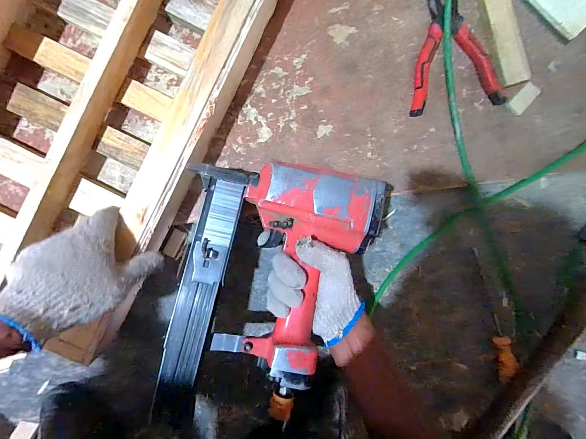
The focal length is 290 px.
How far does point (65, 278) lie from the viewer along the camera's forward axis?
27.8cm

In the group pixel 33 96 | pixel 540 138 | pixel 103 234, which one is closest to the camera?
pixel 103 234

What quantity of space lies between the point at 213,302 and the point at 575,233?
0.573 m

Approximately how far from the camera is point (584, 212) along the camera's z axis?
0.462 meters

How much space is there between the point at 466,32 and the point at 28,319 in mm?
632

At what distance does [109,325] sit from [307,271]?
10.12 inches

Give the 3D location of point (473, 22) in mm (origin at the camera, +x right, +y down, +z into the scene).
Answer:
(268, -293, 430)

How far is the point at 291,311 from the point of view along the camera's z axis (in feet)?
1.102

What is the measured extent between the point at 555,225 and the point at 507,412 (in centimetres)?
30.1

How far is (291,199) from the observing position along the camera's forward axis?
13.13 inches

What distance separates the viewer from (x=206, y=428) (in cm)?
44.1

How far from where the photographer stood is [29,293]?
260mm

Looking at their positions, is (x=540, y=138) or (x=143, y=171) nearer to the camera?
(x=143, y=171)

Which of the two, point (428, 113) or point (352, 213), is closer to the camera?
point (352, 213)

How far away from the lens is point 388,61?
0.420m

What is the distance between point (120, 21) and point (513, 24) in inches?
21.26

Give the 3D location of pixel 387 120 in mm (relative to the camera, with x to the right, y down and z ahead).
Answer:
(137, -143, 420)

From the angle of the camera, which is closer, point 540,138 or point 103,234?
point 103,234

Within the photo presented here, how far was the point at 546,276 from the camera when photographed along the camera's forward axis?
502 mm

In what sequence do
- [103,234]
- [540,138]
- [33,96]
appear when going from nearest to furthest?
[103,234] → [33,96] → [540,138]

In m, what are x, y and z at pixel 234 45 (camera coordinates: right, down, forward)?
(-0.070, -0.209, 0.348)

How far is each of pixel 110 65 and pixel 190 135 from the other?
0.427 ft

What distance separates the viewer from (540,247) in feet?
1.634
